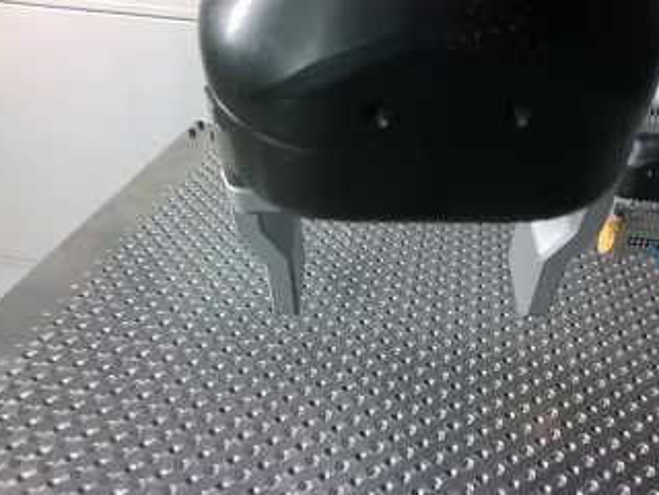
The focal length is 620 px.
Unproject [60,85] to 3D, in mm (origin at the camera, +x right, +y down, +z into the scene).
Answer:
(-600, -361, 1456)

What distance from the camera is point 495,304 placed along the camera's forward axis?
1.826 ft

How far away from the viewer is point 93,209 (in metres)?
1.627

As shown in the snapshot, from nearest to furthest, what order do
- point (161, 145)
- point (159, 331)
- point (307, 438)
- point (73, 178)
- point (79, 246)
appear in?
1. point (307, 438)
2. point (159, 331)
3. point (79, 246)
4. point (161, 145)
5. point (73, 178)

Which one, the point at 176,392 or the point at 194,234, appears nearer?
the point at 176,392

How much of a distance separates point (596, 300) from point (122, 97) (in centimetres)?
118.3

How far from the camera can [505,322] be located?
53.3 centimetres

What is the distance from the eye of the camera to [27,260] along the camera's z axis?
1.773 m

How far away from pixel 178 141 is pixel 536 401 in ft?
1.886

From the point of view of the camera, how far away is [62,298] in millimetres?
544

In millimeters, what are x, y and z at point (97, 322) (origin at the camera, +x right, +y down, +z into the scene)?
(-187, 61, 518)

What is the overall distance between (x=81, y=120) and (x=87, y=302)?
1076 millimetres

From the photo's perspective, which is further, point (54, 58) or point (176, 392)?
point (54, 58)

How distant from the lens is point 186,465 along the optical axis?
1.316 ft

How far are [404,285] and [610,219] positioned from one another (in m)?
0.193

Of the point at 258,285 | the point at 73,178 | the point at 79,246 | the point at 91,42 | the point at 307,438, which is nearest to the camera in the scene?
the point at 307,438

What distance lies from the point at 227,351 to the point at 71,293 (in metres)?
0.156

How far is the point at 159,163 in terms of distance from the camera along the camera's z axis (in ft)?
2.547

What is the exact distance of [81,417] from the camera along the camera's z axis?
43.4 centimetres

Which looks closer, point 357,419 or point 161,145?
point 357,419

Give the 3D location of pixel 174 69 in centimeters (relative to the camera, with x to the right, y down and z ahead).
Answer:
(-32.9, -37.8, 136.9)

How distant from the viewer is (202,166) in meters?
0.776

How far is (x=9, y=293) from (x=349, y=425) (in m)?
0.318
